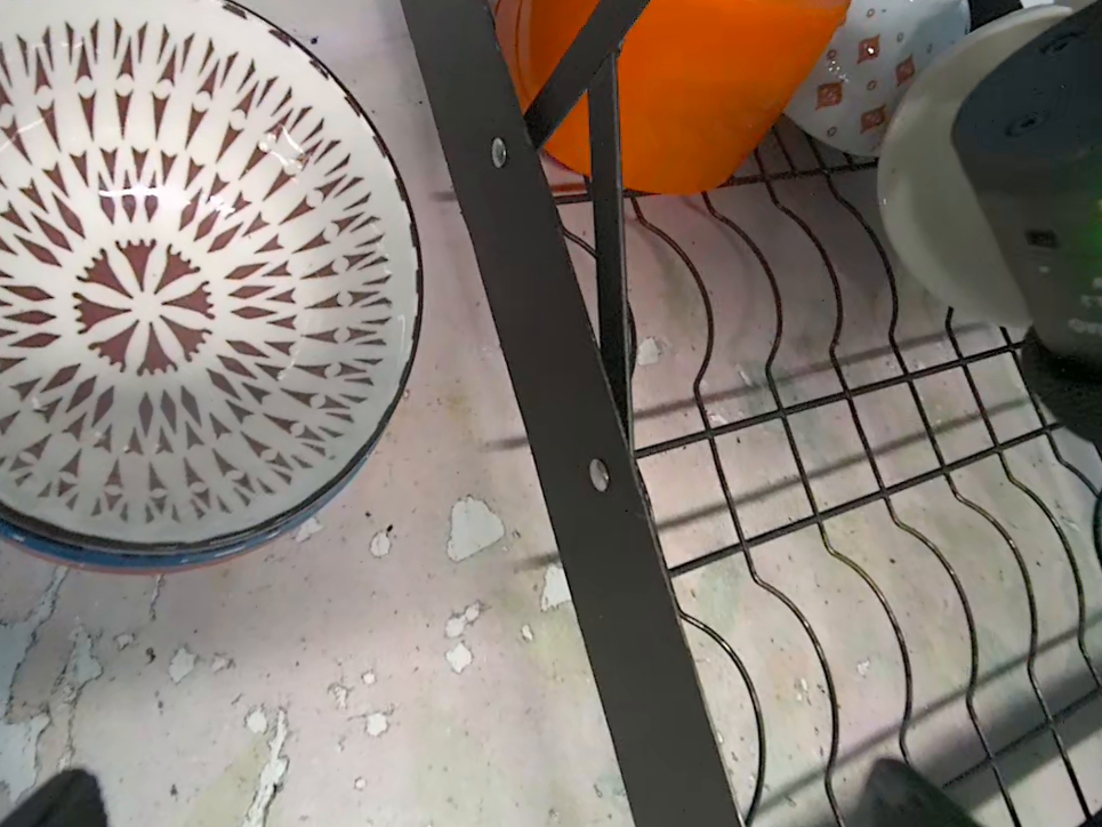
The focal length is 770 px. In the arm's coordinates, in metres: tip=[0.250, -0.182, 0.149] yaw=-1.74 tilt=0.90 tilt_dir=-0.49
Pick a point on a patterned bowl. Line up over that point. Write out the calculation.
Patterned bowl: at (127, 240)
Spot straight below the gripper: (278, 734)
Offset right in the picture: about -0.056 m
Offset up in the picture: about 0.112 m
Picture right, in the arm's axes = (cos(yaw), sin(yaw)) = (cos(-1.74), sin(-1.74)) = (-0.168, -0.986)
Picture up, in the arm's axes = (-sin(yaw), cos(yaw)) = (0.986, -0.168)
Move = offset right * picture right + offset up * picture up = -0.056 * (-0.168, -0.986) + 0.112 * (0.986, -0.168) = (0.120, 0.036) m
New position = tip + move = (0.250, -0.182) + (0.120, 0.036) = (0.370, -0.146) m
Length of the move = sqrt(0.120^2 + 0.036^2) = 0.125 m
Already lined up (within 0.02 m)? 0.125 >= 0.02, so no
